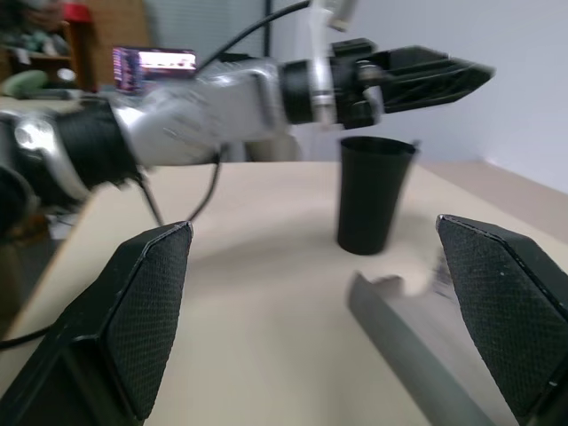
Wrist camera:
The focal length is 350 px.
Q1. What's the distance from my viewpoint to the point at 351,77 (inches)?
A1. about 9.4 in

Q2. Can you tell me whether the case at 405,342 or the point at 356,301 is closer to the camera?
A2. the case at 405,342

Q3. Camera-wise, the point at 537,340 or the point at 46,180, which is closer?
A3. the point at 537,340

Q4. How far away does the point at 437,94 sit from the point where this was shot (inches)?
A4. about 9.5 in

Q5. Compute the depth of the point at 81,108 in camera coordinates. (Unit: inches)
A5. about 9.1 in

Q6. Distance of the point at 163,117 from the lens (inches)?
A6. about 9.0 in

Q7. Roughly how far is the case at 405,342 from the point at 163,117 in the actual scene (inches)?
A7. about 8.6 in

